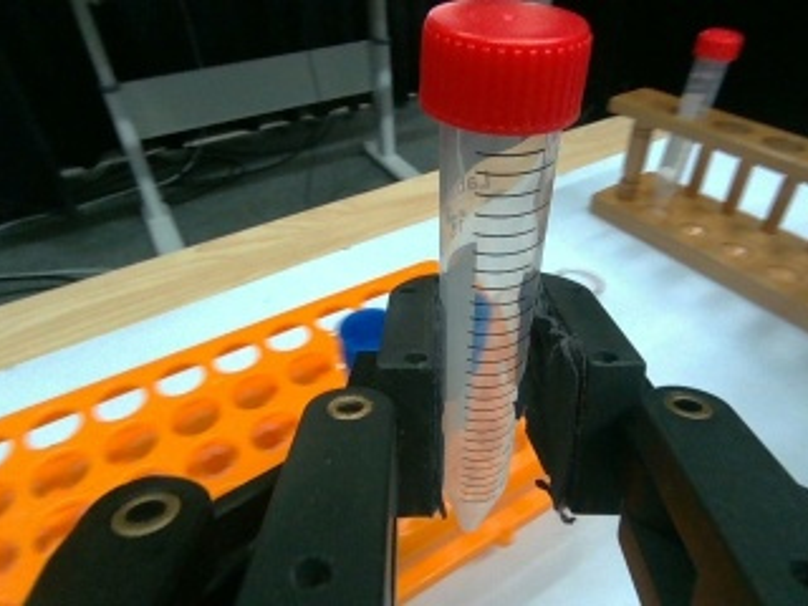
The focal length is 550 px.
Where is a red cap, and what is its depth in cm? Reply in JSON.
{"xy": [506, 46], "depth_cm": 5.2}
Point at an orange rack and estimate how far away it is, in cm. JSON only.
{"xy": [190, 417], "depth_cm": 20.4}
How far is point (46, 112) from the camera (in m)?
1.678
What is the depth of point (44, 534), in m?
0.168
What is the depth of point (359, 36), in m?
1.953
